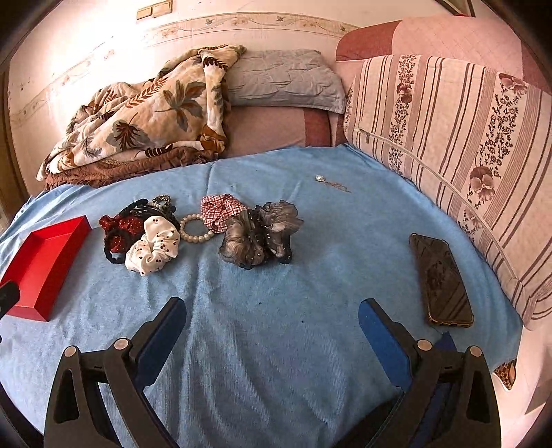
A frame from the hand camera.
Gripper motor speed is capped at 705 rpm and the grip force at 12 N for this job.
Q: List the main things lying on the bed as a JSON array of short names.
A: ["red tray", "scrunchies", "beaded bracelet", "small silver item with a chain", "phone", "blanket", "pillows"]
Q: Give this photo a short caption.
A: Gripper over a bed with small accessories
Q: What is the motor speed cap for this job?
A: 705 rpm
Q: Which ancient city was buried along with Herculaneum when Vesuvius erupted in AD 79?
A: The Roman city of Pompeii was buried in that eruption.
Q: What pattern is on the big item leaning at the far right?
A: It has vertical stripes with bands of dark flowers between them.
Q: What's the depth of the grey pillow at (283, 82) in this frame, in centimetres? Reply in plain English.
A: Close to 49.4 centimeters.
